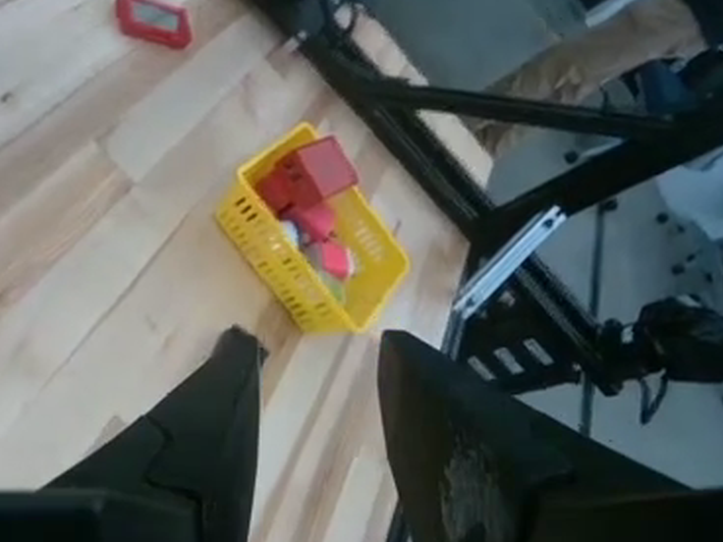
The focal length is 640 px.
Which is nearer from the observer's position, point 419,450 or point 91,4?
point 419,450

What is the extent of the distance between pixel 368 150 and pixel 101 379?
0.413 meters

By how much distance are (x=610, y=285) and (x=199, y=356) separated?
317.0 centimetres

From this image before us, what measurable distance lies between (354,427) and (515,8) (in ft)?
12.098

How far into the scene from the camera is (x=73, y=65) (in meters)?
0.450

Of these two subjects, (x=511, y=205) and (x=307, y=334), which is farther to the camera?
(x=511, y=205)

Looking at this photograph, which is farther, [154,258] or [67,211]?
[154,258]

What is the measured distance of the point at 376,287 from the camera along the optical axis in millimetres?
544

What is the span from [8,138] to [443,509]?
1.341ft

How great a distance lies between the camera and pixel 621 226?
148.73 inches

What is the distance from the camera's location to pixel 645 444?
283.9 centimetres

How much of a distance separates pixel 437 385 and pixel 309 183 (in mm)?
411

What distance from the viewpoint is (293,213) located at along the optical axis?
0.502 metres

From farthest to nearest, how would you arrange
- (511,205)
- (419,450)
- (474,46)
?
(474,46), (511,205), (419,450)

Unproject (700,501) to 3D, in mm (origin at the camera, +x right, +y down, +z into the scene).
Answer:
(21, 14, 43)

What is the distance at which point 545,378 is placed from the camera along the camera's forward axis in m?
0.859

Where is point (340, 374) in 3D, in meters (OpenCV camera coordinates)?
(-0.019, 0.085, 0.533)

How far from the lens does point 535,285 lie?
2.667ft

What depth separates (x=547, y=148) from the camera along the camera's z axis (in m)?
3.336

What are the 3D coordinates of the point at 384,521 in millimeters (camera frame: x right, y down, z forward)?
(16, 195, 507)

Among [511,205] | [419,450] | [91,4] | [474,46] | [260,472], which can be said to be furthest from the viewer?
[474,46]

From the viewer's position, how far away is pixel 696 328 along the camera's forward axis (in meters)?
0.773

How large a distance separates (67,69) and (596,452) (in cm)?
47.9
